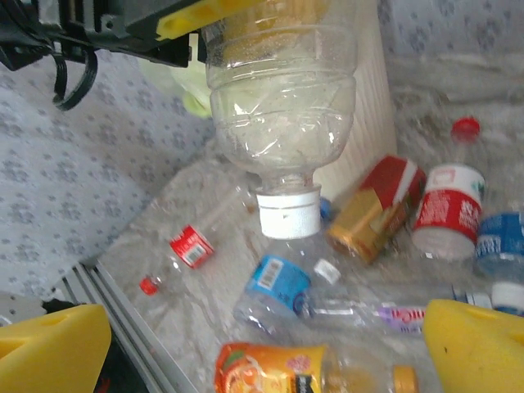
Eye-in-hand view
As seen in the photo, from the gripper the blue-labelled bottle located at (278, 282) is off to the right.
Horizontal side of the fingertips where the orange juice bottle located at (278, 372) appears: right
Vertical direction in the photo, the blue-labelled bottle located at (278, 282) to the orange juice bottle located at (278, 372): down.
